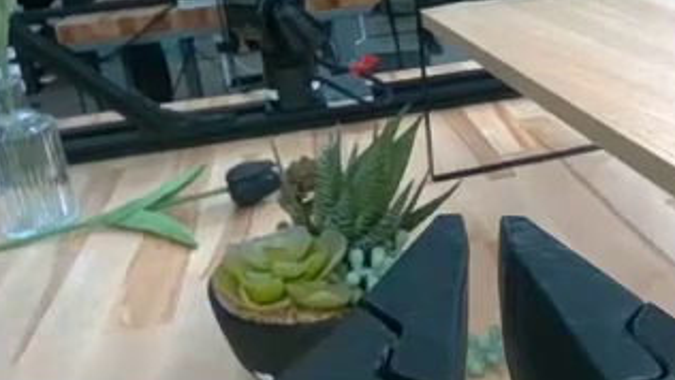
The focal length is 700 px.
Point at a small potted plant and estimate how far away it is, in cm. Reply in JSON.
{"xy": [293, 276], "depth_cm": 33.3}
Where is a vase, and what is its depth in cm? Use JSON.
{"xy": [18, 141], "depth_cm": 55.0}
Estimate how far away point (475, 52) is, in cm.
42.2
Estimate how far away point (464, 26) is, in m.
0.47
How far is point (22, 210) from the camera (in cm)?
56.5
